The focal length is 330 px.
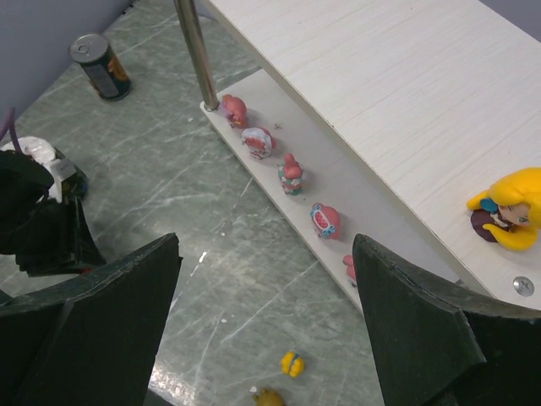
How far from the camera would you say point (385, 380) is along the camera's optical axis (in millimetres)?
104

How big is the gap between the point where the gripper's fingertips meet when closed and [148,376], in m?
0.07

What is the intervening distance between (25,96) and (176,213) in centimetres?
45.6

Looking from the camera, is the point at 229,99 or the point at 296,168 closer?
the point at 296,168

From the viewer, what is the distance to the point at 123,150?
0.65 meters

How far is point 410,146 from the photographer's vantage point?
239mm

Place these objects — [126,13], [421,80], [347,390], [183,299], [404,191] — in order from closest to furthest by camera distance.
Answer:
[404,191] → [421,80] → [347,390] → [183,299] → [126,13]

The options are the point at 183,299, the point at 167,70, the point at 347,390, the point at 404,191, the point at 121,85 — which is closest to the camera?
the point at 404,191

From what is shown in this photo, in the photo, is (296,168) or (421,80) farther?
(296,168)

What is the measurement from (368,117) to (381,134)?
0.02 metres

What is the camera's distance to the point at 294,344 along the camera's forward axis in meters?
0.51

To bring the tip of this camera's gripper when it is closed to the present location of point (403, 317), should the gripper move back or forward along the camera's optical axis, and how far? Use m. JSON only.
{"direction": "back", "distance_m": 0.061}

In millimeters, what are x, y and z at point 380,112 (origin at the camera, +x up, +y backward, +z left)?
(67, -251, -79)

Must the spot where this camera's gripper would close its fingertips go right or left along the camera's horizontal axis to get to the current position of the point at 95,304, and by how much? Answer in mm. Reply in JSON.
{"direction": "left", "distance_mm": 40}

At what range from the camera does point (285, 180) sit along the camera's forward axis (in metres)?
0.49

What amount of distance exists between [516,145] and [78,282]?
27.9cm

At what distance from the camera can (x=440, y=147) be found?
0.24 meters

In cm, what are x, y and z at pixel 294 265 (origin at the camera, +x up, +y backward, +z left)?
(-10.7, -55.6, -3.0)

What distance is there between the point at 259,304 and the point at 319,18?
16.15 inches

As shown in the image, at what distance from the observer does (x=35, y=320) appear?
6.3 cm

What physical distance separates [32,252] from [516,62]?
1.843 feet

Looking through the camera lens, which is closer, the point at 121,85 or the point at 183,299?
the point at 183,299

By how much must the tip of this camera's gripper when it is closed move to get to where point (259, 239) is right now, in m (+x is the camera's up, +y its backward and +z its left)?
(-0.048, -0.425, 0.025)

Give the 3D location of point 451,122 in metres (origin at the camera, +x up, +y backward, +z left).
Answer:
(0.059, -0.247, -0.131)

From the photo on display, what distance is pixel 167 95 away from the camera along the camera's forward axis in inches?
27.78

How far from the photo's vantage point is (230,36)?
30.45 inches

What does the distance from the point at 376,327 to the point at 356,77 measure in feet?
0.69
